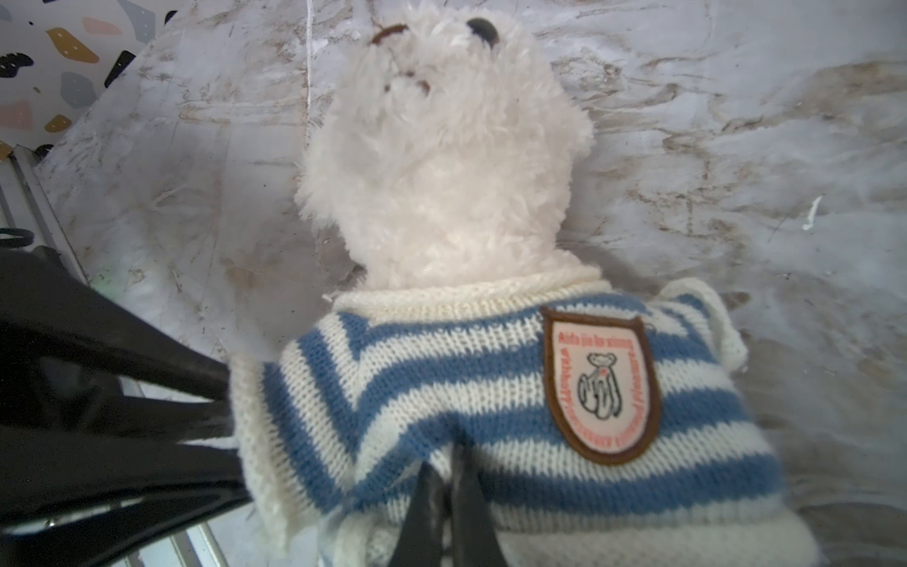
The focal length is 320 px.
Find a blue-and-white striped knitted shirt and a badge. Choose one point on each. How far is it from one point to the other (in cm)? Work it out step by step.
Blue-and-white striped knitted shirt: at (414, 371), depth ≈ 8.9 cm
Badge: at (603, 394), depth ≈ 8.3 cm
Offset in the image plane ≈ 5.0 cm
Depth offset = 8.9 - 8.3 = 0.6 cm
Distance = √(offset in the image plane² + depth offset²) = √(5.0² + 0.6²) = 5.0 cm
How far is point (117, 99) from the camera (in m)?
0.362
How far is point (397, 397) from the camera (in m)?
0.087
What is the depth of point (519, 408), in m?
0.083
